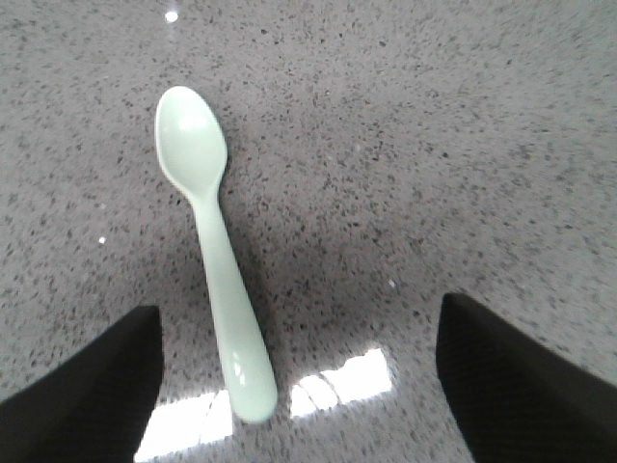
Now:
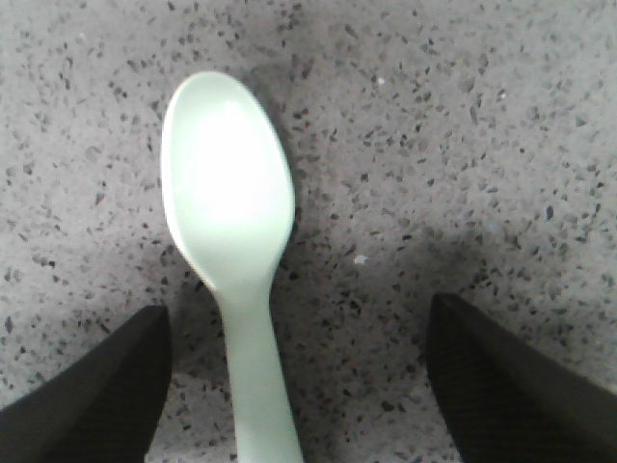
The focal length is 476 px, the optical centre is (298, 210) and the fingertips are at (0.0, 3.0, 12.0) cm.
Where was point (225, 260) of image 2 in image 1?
[189, 175]
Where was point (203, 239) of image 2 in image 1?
[176, 164]
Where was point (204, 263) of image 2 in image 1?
[179, 179]
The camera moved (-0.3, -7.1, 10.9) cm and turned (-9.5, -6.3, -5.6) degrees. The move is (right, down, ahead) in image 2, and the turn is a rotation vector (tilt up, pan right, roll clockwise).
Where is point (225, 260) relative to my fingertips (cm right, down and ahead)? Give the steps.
Same point in image 1: (189, 175)
Lens distortion: small
Corrected for the turn = (189, 175) rotated by (9.5, 6.3, 5.6) degrees = (249, 87)
Parallax in y = 87 - 260 = -173 px
Pixels from centre = 87 - 210 = -123 px
Depth = (focal length × move down - pixels from centre × move ahead) / parallax = (476 × (-7.1) - (-123) × 10.9) / (-173) = (-3379.6 - (-1340.7)) / (-173) = -2038.9 / (-173) = 11.8 cm
Right of the camera = (x - centre x) × depth / focal length = (225 - 298) × 11.8 / 476 = -1.8 cm
Down from the camera = (y - centre y) × depth / focal length = (260 - 210) × 11.8 / 476 = 1.2 cm
Offset = (right, down, depth) - fingertips = (-1.8, 1.2, 11.8) - (0.0, 3.0, 12.0) = (-1.8, -1.8, -0.2) cm
Between the fingers? maybe
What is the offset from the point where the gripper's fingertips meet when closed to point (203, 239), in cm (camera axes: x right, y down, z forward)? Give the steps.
Same point in image 1: (176, 164)
Lens distortion: small
Corrected for the turn = (176, 164) rotated by (9.5, 6.3, 5.6) degrees = (236, 75)
Parallax in y = 75 - 239 = -164 px
Pixels from centre = 75 - 210 = -135 px
Depth = (focal length × move down - pixels from centre × move ahead) / parallax = (476 × (-7.1) - (-135) × 10.9) / (-164) = (-3379.6 - (-1471.5)) / (-164) = -1908.1 / (-164) = 11.6 cm
Right of the camera = (x - centre x) × depth / focal length = (203 - 298) × 11.6 / 476 = -2.3 cm
Down from the camera = (y - centre y) × depth / focal length = (239 - 210) × 11.6 / 476 = 0.7 cm
Offset = (right, down, depth) - fingertips = (-2.3, 0.7, 11.6) - (0.0, 3.0, 12.0) = (-2.3, -2.3, -0.4) cm
Between the fingers? no
